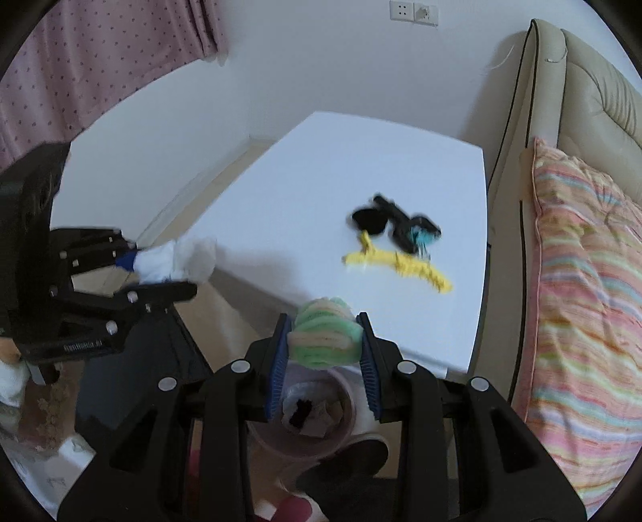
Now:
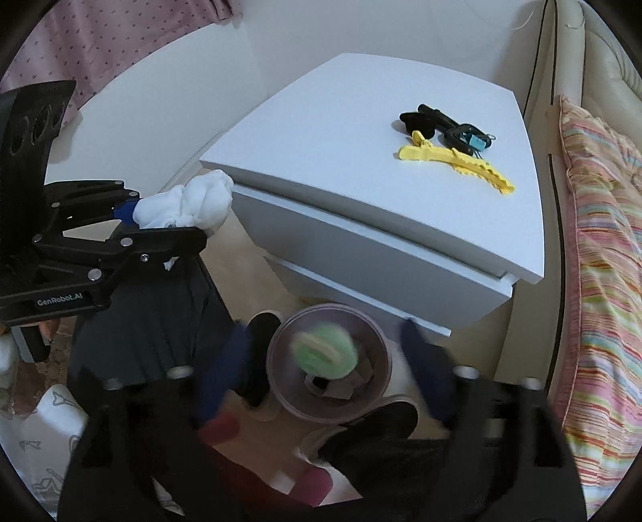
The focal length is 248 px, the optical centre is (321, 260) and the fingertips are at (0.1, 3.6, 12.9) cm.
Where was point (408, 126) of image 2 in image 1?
[360, 223]
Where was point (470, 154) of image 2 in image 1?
[416, 252]
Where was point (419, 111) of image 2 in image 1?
[373, 204]
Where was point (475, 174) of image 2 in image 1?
[416, 276]
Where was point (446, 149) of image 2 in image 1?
[390, 252]
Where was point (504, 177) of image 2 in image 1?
[443, 278]
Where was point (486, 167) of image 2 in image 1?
[426, 270]
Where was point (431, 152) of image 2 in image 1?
[375, 258]
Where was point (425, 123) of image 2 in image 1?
[377, 217]
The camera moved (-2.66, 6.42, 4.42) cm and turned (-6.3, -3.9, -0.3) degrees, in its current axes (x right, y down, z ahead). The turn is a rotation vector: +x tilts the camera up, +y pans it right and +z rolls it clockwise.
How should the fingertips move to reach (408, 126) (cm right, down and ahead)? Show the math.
Match in image 1: (360, 223)
Lens distortion: too large to triangulate
Depth ≈ 20.4 cm
Right of the camera ≈ 8.5 cm
Down from the camera ≈ -13.0 cm
Offset = (right, down, depth) − fingertips = (8.5, -13.0, 20.4) − (0.1, 3.6, 12.9) = (8.4, -16.6, 7.5) cm
Would closing now pinch that exact spot? no
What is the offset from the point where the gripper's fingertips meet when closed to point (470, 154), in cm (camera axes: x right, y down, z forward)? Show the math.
Match in image 1: (416, 252)
Lens distortion: too large to triangulate
Depth ≈ 17.9 cm
Right of the camera ≈ 13.5 cm
Down from the camera ≈ -9.6 cm
Offset = (right, down, depth) − fingertips = (13.5, -9.6, 17.9) − (0.1, 3.6, 12.9) = (13.4, -13.2, 5.0) cm
Would closing now pinch that exact spot? no
